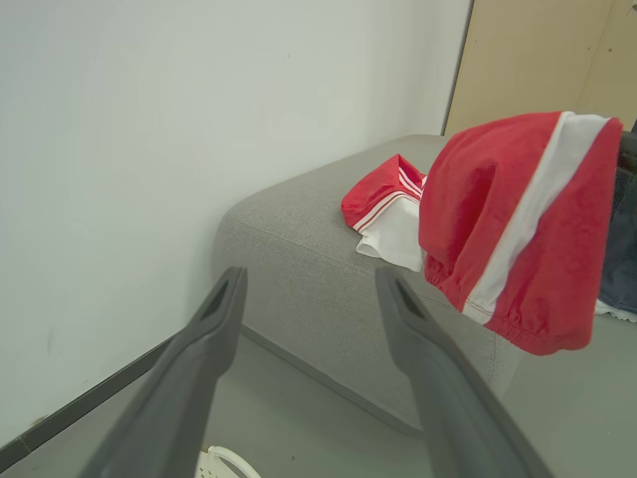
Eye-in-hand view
In terms of depth, which comes first from the camera: the spot at [517, 220] or point [358, 121]? Format: JSON Answer: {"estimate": "spot at [517, 220]"}
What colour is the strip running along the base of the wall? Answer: The strip along the base of the wall is dark grey.
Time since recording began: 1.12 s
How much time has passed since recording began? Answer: 1.12 seconds
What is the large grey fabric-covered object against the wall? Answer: It looks like an upholstered bench or ottoman.
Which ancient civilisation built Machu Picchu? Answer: Machu Picchu was built by the Inca.
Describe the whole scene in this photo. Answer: A grey upholstered seat stands against a pale wall on a grey floor, with red and white clothing lying on it. Another red piece of fabric with a white stripe is in the right part of the view, near some dark blue fabric. Two dark gripper fingers reach in from the bottom, and part of a white object shows at the lower edge.
